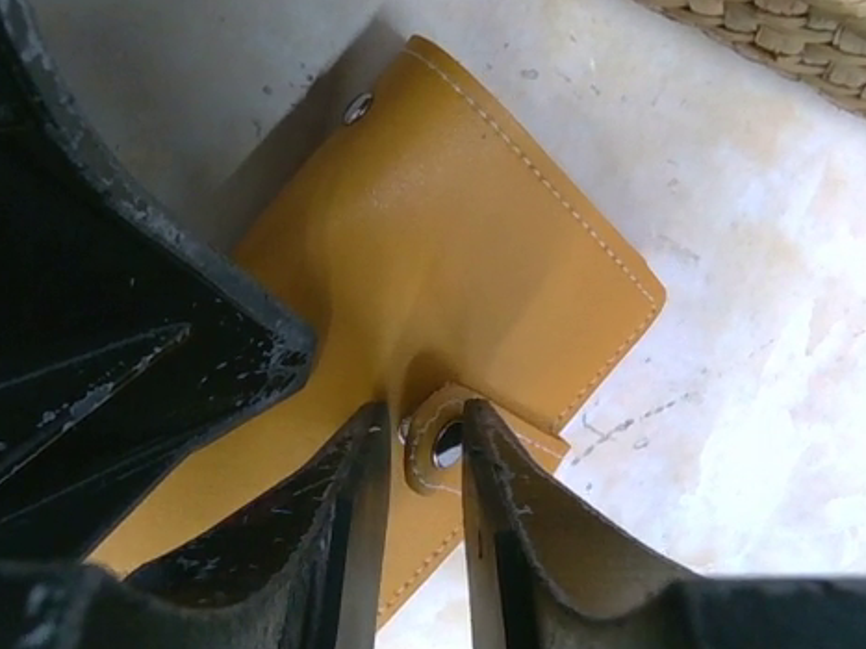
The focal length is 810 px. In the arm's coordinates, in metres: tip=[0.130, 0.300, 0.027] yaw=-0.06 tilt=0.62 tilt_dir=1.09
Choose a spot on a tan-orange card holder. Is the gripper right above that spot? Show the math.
Tan-orange card holder: pixel (464, 280)
Where the gripper would land: (418, 416)
Gap right in the picture ≈ 0.008 m
Gap up in the picture ≈ 0.027 m
Picture right, in the arm's axes = (cos(yaw), sin(yaw)) = (cos(-0.06), sin(-0.06)) = (0.998, -0.060)
Picture up, in the arm's axes = (-sin(yaw), cos(yaw)) = (0.060, 0.998)
Move = gap right * picture right + gap up * picture up = 0.008 * (0.998, -0.060) + 0.027 * (0.060, 0.998) = (0.010, 0.026) m
Goal = tip + move = (0.130, 0.300) + (0.010, 0.026) = (0.140, 0.326) m
Distance to move = sqrt(0.010^2 + 0.026^2) = 0.028 m
Lined up (within 0.02 m)? 0.028 >= 0.02, so no
